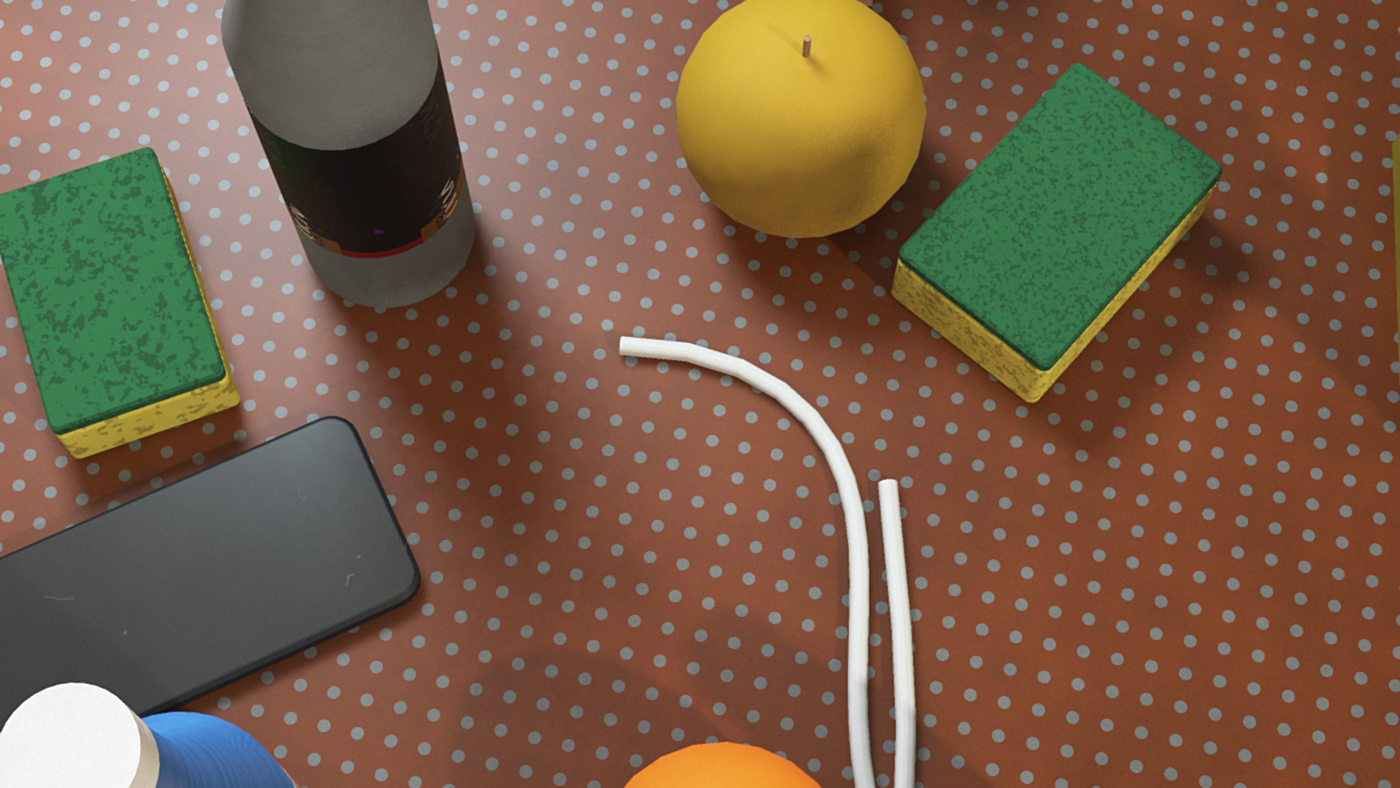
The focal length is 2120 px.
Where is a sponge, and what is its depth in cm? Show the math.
Position in the image: (1054, 231)
Opposite edges: (953, 342), (1153, 115)
Apparent size = sqrt((1153 - 953)^2 + (342 - 115)^2) = 303 px
Real size ≈ 10.3 cm
Distance from the camera = focal length * real size / apparent size = 2120 * 10.3 / 303 = 72.1 cm
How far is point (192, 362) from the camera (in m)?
0.689
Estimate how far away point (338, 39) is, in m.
0.582
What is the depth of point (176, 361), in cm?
68.9
